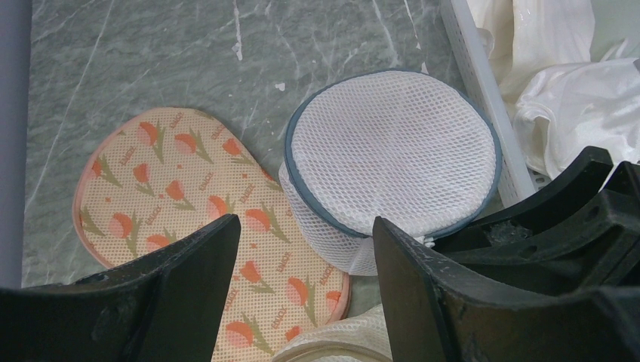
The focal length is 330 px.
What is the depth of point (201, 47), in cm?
42.0
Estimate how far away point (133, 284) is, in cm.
6.9
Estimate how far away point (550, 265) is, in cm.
15.1
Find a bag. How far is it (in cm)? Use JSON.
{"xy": [392, 154], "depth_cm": 24.4}
